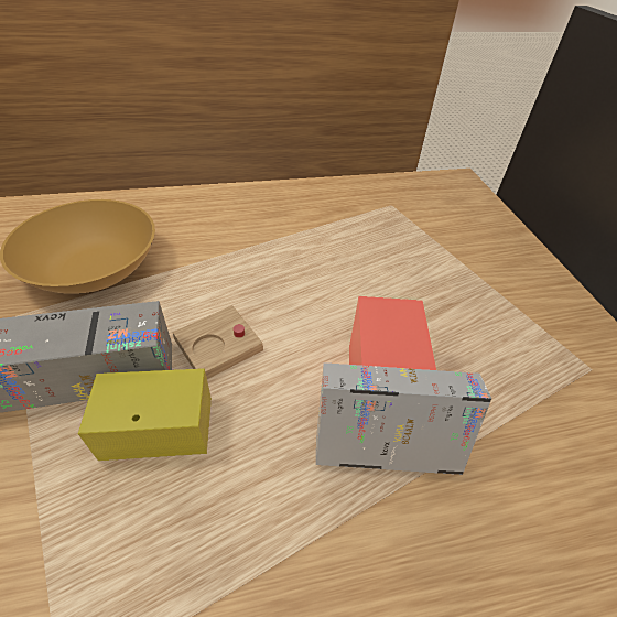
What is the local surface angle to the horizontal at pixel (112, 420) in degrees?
around 0 deg
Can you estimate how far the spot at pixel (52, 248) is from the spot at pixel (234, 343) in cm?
around 25.9 cm
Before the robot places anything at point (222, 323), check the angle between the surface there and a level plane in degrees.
around 0 deg
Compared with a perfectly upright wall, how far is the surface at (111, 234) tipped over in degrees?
around 50 deg
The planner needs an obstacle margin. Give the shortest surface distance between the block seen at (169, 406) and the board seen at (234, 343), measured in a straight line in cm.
around 1.7 cm
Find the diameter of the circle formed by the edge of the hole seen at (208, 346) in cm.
around 3.0 cm
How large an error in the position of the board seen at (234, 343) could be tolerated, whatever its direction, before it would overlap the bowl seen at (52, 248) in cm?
around 8.3 cm
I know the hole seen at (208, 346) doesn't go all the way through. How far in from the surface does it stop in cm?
around 0.5 cm
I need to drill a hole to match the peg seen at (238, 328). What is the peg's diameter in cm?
around 1.1 cm
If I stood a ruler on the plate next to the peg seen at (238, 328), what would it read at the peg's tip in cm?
around 0.8 cm
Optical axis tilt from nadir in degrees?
around 44 deg
